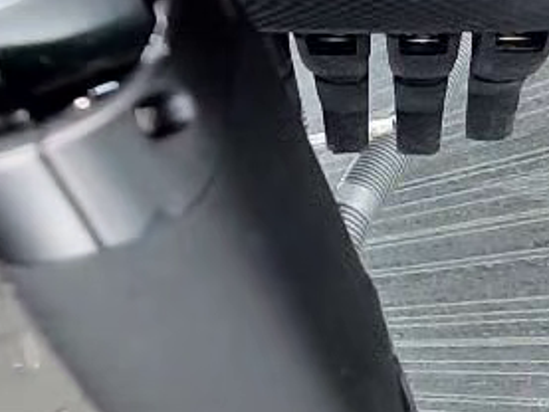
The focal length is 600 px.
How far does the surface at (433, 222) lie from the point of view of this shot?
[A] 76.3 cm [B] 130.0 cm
A
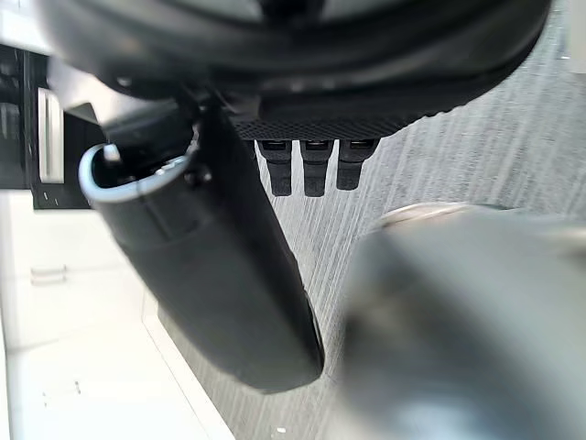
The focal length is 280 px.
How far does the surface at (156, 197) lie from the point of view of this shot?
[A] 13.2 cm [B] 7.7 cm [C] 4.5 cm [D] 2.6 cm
C
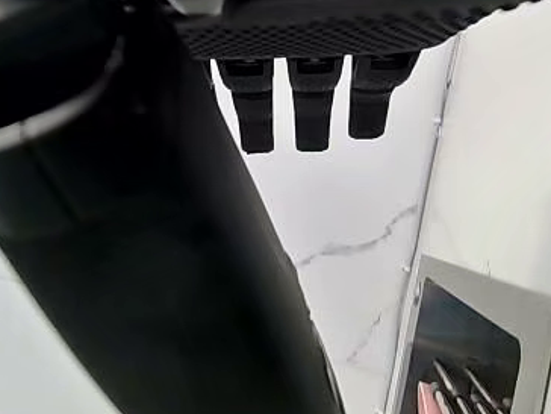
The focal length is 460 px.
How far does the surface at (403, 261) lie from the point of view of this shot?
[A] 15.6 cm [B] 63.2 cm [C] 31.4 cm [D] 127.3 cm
B
